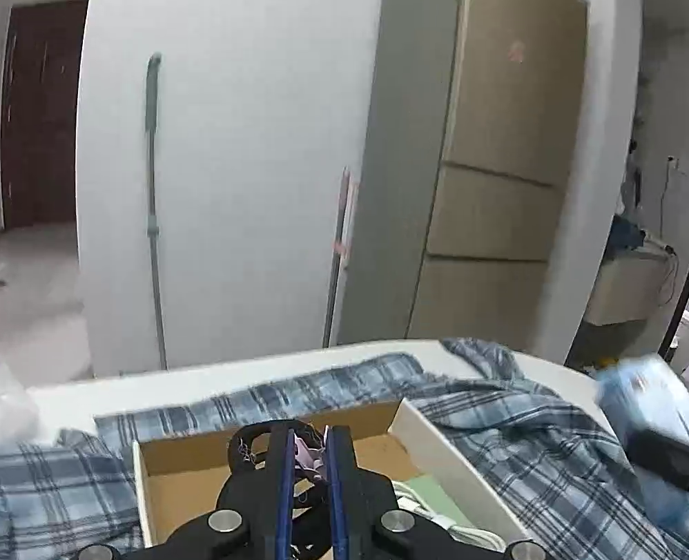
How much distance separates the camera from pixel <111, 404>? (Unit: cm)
35.5 cm
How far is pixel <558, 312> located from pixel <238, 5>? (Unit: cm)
161.2 cm
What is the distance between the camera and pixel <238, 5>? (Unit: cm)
109.5 cm
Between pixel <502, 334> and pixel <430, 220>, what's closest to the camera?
pixel <430, 220>
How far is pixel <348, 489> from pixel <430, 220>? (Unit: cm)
105.9 cm
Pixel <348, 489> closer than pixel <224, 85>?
yep
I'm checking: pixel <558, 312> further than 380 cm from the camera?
nope
